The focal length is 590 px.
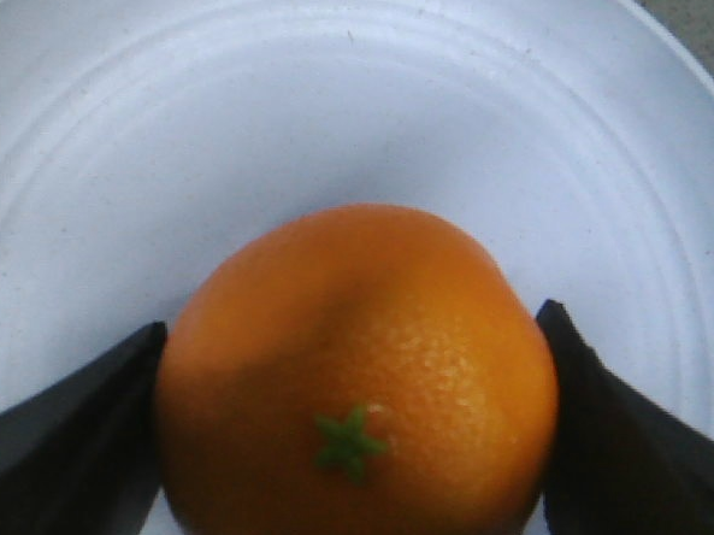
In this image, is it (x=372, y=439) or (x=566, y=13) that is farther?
(x=566, y=13)

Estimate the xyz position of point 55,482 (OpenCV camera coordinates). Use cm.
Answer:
(-3.7, 2.6, 7.6)

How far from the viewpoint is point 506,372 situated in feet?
0.29

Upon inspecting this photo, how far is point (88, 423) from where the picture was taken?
3.26 inches

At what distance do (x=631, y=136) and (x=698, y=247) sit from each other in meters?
0.04

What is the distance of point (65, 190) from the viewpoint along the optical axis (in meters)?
0.15

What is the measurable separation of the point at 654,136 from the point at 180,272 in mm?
133

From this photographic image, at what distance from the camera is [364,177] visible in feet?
0.55

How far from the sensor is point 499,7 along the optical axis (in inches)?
6.38

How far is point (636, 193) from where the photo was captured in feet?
0.54

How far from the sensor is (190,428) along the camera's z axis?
89mm

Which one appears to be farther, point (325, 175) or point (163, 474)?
point (325, 175)

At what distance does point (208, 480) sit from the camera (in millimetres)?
87

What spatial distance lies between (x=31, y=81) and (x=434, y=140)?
0.11 m

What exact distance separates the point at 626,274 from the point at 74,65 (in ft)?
0.52

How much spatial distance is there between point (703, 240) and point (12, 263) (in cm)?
17.9

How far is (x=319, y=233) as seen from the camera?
99mm

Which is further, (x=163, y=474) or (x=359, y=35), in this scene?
(x=359, y=35)

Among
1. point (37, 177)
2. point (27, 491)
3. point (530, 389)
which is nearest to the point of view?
point (27, 491)

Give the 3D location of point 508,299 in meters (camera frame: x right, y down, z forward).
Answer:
(0.025, 0.005, 0.099)

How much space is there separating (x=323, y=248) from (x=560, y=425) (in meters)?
0.05

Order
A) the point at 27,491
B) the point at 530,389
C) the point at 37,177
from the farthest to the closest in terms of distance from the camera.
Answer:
the point at 37,177 → the point at 530,389 → the point at 27,491

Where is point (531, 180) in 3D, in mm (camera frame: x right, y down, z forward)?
(51, -26, 172)
